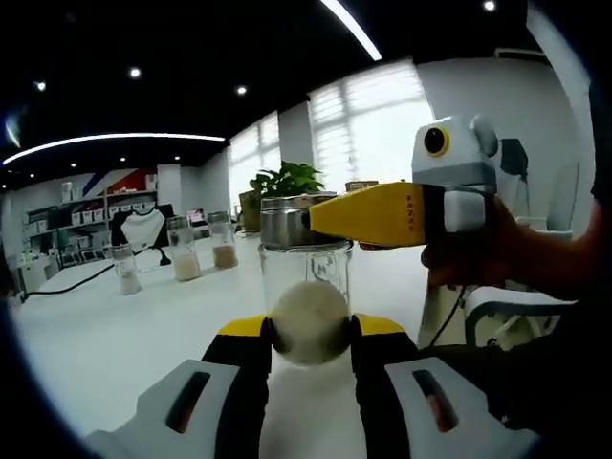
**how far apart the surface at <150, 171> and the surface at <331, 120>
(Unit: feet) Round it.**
14 feet

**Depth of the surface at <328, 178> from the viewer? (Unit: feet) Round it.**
9 feet

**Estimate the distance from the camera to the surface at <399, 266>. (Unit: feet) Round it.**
1 foot

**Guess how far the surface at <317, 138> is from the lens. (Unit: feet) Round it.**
9 feet

